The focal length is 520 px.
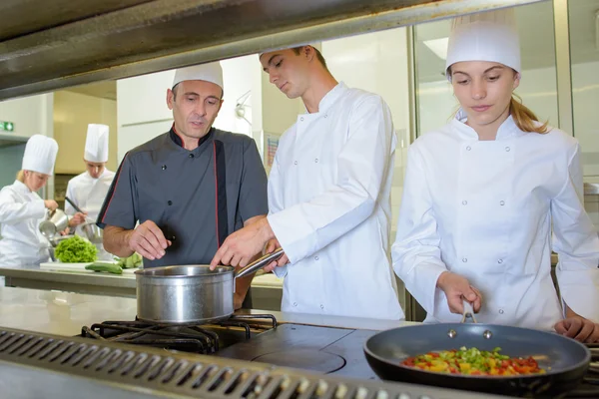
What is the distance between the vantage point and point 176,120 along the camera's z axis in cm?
187

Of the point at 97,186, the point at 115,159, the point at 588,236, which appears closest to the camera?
the point at 588,236

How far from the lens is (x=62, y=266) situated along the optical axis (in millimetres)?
3279

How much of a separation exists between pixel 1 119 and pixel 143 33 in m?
5.32

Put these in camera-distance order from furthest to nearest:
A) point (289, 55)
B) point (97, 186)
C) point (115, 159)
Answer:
1. point (115, 159)
2. point (97, 186)
3. point (289, 55)

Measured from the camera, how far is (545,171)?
134cm

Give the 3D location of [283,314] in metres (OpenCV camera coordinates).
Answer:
(-0.04, 0.29, 1.31)

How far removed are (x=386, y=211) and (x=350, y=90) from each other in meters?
0.41

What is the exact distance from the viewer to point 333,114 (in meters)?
1.63

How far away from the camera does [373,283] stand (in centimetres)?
153

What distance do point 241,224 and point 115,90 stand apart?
5.46 meters

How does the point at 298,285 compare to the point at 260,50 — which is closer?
the point at 260,50

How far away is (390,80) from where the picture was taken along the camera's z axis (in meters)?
3.45

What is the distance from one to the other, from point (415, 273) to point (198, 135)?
925 mm

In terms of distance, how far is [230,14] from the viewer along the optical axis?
32.8 inches

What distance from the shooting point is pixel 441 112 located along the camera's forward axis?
139 inches

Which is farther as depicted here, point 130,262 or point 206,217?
point 130,262

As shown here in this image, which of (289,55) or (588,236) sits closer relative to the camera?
(588,236)

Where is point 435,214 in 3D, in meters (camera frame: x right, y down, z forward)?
(0.38, 0.04, 1.46)

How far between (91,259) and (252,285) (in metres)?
1.55

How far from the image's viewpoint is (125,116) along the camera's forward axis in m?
4.43

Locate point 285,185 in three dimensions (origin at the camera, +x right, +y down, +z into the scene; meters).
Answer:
(-0.05, -0.05, 1.71)

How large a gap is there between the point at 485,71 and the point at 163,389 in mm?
1099
